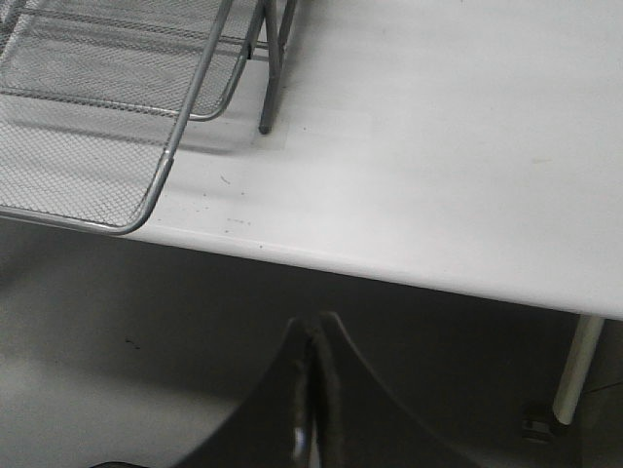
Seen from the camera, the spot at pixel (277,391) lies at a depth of eight centimetres.
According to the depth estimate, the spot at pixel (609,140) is forty-three centimetres from the camera.
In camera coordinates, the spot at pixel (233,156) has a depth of forty-three centimetres.
